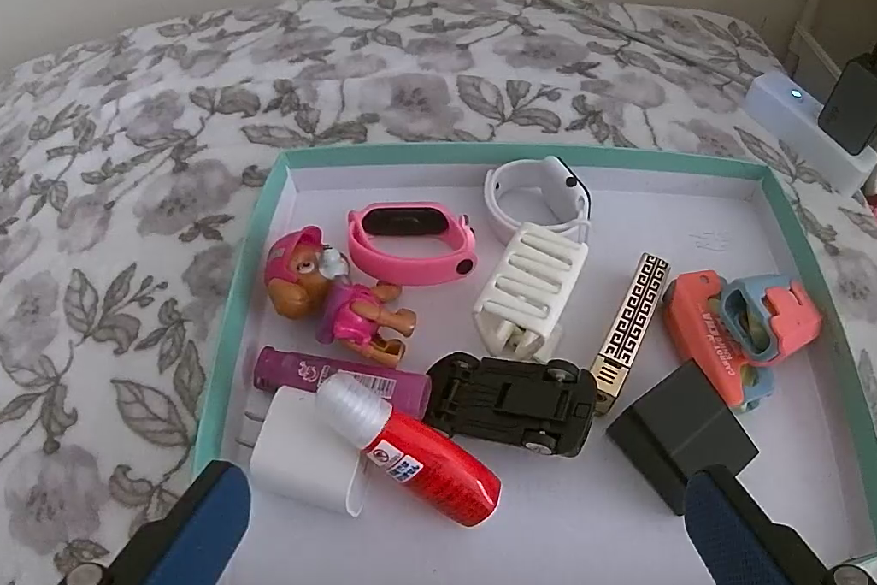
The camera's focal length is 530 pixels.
If you stood behind the lens, would the white charger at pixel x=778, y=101 be on your right compared to the red bottle at pixel x=412, y=452?

yes

If the photo were rotated 180 degrees, would the white charger be to the left or right of the red bottle at pixel x=412, y=452?

left

If you pan a magnifier downward starting at the photo's top edge, which of the black toy car or the white charger does it pass over first?

the white charger

If a torch held at the camera lights two identical objects, which ends up lit more strongly, the white charger or the black toy car?

the black toy car

